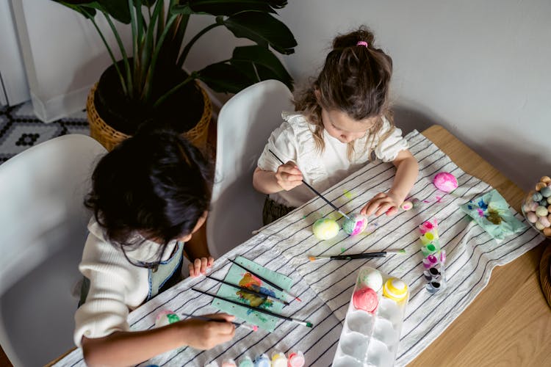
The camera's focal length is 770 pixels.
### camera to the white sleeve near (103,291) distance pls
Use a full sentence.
The camera's distance to the white sleeve near (103,291) comes out to 1.17 m.

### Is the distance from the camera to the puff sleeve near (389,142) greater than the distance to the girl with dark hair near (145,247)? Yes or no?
Yes

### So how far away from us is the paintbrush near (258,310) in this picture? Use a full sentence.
From where the picture was taken, the paintbrush near (258,310) is about 1.24 m away.

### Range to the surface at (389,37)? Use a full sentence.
Relative to the camera, the surface at (389,37) sits at a depth of 1.58 m.

